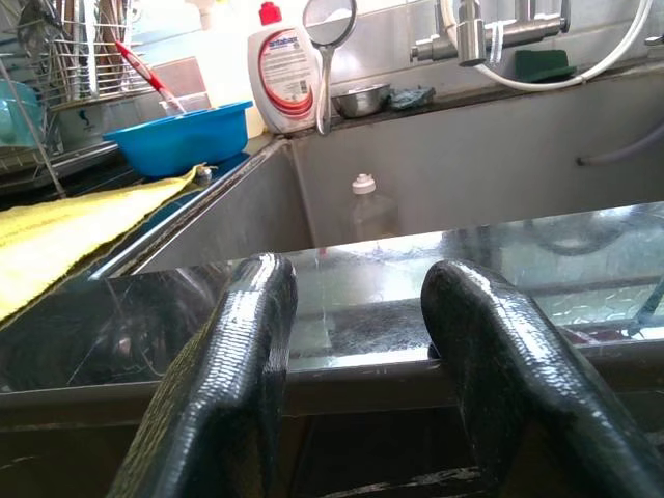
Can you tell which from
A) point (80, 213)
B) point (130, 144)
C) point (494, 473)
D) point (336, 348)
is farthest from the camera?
point (130, 144)

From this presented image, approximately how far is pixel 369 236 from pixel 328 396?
0.436 meters

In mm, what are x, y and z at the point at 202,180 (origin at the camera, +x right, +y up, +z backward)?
(-127, 61, -397)

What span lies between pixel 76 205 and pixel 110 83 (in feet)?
0.745

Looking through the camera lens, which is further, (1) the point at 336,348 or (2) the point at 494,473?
(1) the point at 336,348

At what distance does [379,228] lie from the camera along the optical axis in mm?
542

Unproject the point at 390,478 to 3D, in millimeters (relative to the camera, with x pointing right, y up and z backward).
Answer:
(15, -66, -117)

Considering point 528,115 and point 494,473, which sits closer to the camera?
point 494,473

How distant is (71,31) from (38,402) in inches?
19.80

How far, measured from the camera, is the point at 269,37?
0.534 metres

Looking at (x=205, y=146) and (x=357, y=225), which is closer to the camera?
(x=205, y=146)

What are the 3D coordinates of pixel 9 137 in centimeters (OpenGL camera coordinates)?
(-36.9, 12.0, -47.0)

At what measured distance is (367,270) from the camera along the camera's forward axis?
0.513ft

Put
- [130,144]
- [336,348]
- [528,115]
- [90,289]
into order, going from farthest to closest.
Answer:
[528,115]
[130,144]
[90,289]
[336,348]

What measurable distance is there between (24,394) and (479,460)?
14.2 cm

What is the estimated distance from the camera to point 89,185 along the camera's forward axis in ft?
1.677

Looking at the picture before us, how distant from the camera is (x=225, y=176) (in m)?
0.399

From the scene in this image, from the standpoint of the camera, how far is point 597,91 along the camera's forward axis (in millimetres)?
509

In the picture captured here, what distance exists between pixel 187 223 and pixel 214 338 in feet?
0.874

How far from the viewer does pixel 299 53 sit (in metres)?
0.542

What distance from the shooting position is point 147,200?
34.9cm

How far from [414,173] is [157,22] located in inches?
17.00

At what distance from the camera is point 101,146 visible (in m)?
0.586
